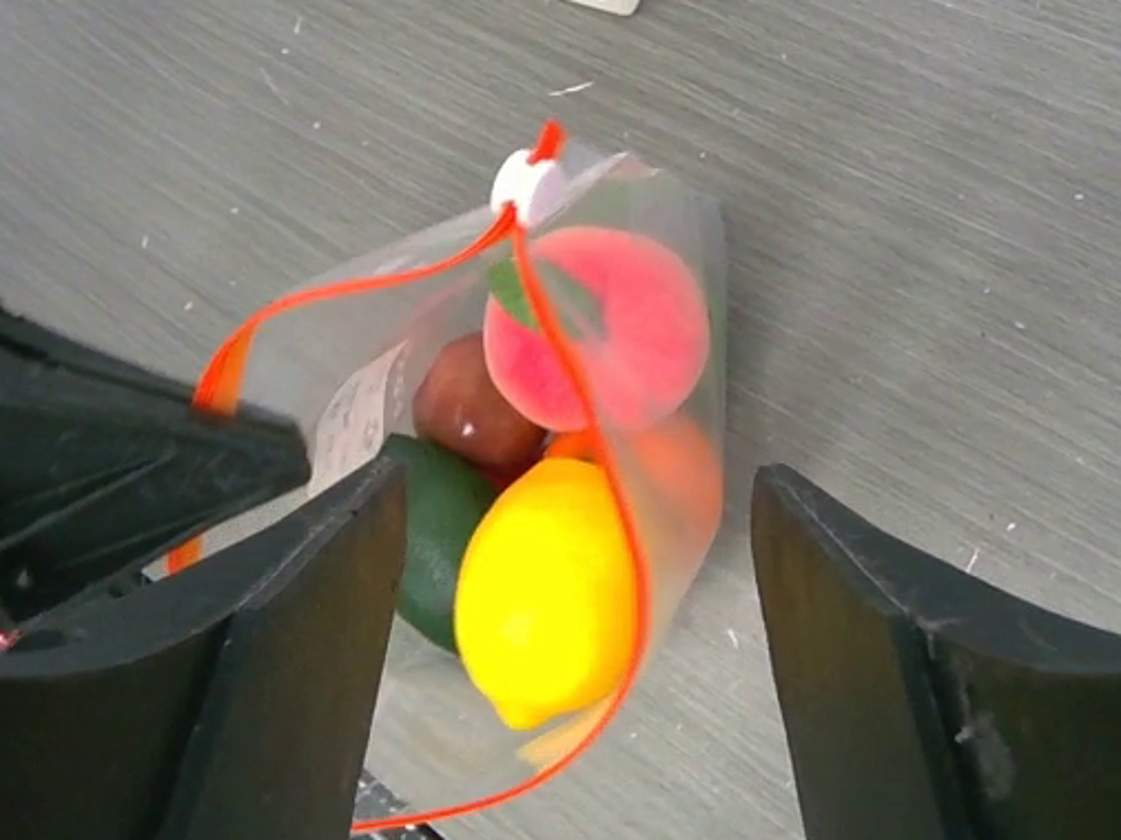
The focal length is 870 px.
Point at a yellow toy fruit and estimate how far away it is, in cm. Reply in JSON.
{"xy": [548, 590], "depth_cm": 27.8}
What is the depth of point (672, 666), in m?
0.427
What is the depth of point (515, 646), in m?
0.277
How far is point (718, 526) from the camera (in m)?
0.427
